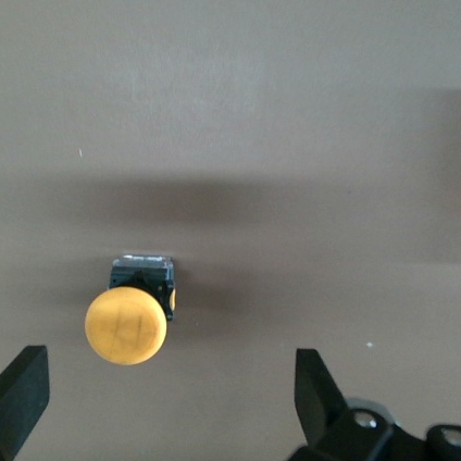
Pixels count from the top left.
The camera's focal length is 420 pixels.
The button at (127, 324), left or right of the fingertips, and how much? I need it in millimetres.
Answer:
24 mm to the left.
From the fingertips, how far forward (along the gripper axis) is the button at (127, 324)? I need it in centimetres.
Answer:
3.3 cm.
